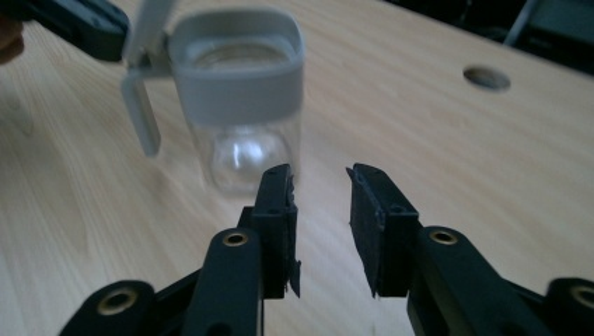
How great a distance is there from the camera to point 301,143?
26.0 cm

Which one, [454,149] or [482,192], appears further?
[454,149]

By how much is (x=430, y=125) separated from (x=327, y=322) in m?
0.20

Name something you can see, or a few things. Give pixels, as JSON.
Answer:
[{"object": "jar", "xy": [245, 140]}]

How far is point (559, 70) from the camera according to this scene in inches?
13.64

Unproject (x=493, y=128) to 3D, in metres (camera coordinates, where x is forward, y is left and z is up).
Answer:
(0.280, -0.182, 0.037)

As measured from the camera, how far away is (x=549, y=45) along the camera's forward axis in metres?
1.63

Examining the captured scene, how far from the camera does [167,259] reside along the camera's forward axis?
18.9cm

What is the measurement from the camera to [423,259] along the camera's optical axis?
0.07m

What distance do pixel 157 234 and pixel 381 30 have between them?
1.189 ft

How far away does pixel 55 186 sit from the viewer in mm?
224

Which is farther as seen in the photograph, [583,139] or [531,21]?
[531,21]

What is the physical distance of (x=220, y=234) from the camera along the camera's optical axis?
2.84 inches

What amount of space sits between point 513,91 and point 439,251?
1.097 ft

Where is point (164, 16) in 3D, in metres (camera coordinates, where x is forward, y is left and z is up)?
(0.146, 0.064, 0.073)

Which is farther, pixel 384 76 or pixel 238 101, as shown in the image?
pixel 384 76

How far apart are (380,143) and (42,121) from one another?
0.30 m

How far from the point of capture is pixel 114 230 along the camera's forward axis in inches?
7.93
